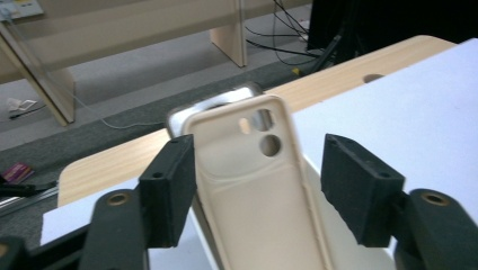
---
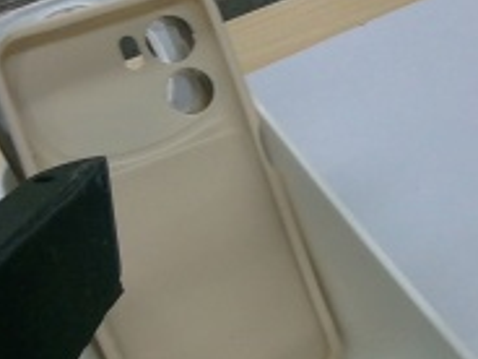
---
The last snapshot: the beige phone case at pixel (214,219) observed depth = 22.1 cm
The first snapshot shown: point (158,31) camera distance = 140.5 cm
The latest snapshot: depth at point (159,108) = 21.9 cm
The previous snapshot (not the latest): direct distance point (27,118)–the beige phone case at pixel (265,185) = 192.2 cm
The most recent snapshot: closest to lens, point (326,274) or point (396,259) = point (326,274)
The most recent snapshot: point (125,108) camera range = 21.7 cm
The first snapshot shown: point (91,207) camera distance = 28.6 cm
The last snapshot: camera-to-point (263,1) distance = 166.2 cm
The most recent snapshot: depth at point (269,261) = 22.5 cm
